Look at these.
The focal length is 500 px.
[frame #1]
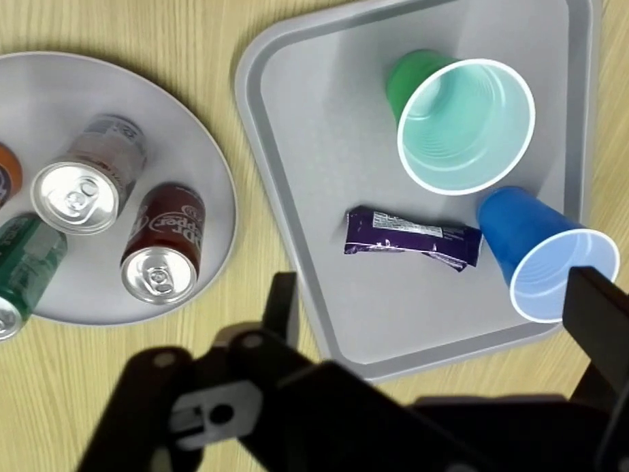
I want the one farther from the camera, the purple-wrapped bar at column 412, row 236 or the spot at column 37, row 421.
spot at column 37, row 421
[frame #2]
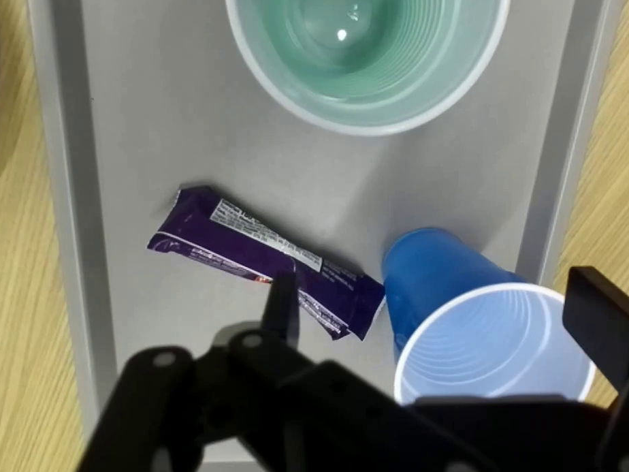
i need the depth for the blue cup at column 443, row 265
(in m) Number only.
0.251
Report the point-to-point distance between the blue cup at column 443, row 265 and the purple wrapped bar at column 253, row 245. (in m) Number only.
0.106
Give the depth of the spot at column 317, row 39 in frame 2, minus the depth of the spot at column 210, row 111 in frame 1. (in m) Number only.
-0.152
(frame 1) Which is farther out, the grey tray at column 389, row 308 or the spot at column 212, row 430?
grey tray at column 389, row 308
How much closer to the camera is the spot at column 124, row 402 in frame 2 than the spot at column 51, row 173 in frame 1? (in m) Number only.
0.236
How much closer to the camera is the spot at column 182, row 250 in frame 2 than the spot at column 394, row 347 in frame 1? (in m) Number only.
0.305
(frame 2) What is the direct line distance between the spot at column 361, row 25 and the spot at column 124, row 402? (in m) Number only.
0.236
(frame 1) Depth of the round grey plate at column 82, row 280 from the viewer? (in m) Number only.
0.492
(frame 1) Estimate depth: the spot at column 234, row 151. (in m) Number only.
0.443
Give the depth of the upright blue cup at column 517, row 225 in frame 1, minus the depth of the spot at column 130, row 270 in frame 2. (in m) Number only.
0.110
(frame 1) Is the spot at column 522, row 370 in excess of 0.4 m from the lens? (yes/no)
yes
